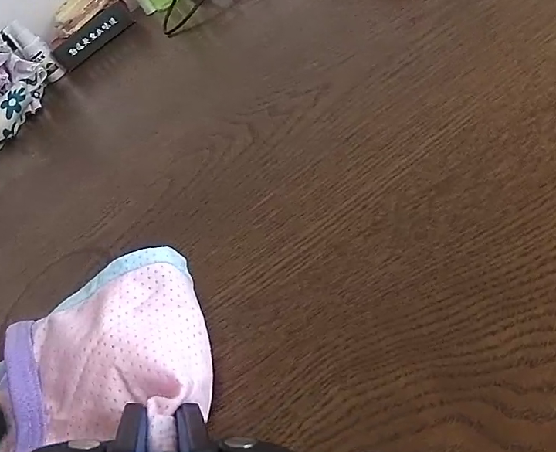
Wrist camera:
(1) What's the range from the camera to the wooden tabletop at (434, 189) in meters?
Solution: 0.199
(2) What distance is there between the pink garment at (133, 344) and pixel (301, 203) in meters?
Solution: 0.096
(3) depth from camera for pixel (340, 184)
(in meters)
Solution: 0.226
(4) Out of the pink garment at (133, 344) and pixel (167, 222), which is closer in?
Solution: pink garment at (133, 344)
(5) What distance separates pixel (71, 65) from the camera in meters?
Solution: 0.669
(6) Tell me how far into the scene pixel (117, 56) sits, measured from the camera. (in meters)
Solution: 0.591
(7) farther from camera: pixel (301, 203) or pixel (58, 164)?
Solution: pixel (58, 164)
